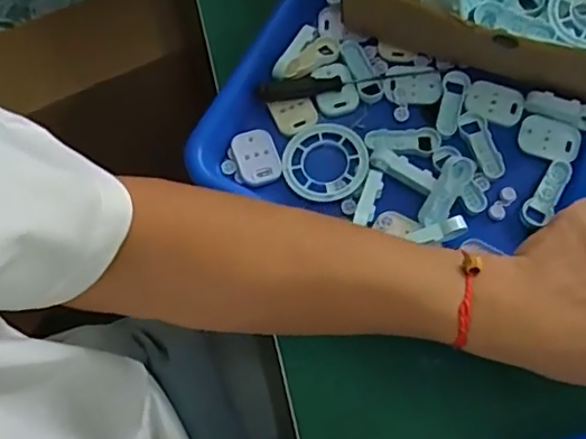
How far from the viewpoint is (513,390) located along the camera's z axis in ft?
1.322

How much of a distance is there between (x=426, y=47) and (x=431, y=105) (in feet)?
0.146

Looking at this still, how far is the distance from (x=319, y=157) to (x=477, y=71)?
128 millimetres

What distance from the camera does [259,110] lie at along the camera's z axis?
43.8 cm

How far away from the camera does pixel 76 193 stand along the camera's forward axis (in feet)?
0.836

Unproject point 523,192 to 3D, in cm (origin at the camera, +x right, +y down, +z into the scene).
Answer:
(15.2, -1.8, 41.0)

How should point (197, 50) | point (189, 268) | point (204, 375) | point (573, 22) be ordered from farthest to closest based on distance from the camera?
point (197, 50)
point (204, 375)
point (573, 22)
point (189, 268)

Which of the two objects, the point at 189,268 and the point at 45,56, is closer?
the point at 189,268

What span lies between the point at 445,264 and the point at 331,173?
14.2cm

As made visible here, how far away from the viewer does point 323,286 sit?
28.9 cm

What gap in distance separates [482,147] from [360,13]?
12.4 centimetres

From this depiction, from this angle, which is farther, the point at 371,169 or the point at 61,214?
the point at 371,169

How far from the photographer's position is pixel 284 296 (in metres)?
0.293

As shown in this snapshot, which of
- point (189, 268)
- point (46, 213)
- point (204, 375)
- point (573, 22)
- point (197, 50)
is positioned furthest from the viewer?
point (197, 50)

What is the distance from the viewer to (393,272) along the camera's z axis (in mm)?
293

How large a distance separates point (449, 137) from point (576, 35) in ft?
0.317

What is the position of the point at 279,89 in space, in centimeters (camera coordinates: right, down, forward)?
(-0.9, -9.2, 43.6)

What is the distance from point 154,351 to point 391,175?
0.746 ft

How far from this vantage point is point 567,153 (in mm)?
417

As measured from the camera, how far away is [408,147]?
16.69 inches

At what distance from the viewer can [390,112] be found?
1.437 ft

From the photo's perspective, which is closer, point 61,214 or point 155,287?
point 61,214

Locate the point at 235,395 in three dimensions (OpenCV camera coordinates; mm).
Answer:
(-43, 134, 473)
